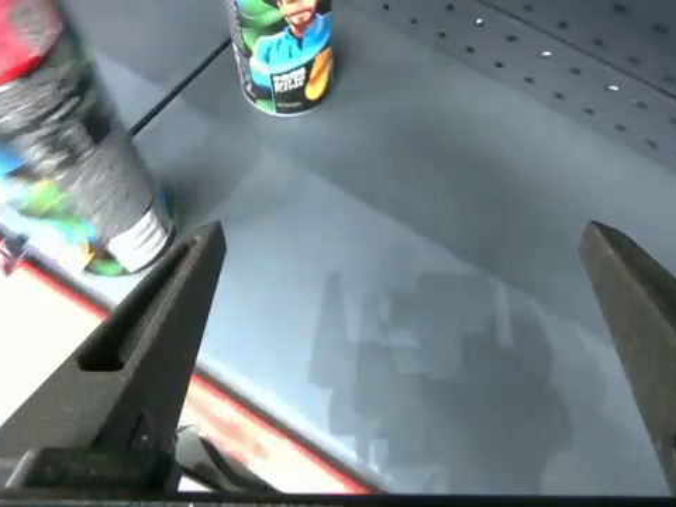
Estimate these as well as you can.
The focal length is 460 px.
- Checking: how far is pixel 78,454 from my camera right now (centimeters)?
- approximately 6.5 cm
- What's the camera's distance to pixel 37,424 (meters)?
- approximately 0.070 m
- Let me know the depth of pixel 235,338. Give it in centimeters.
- approximately 27.0 cm
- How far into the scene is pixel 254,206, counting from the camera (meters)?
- approximately 0.307 m
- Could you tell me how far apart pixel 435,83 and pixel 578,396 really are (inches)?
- approximately 9.7 in
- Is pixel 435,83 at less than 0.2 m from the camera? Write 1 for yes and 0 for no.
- 0
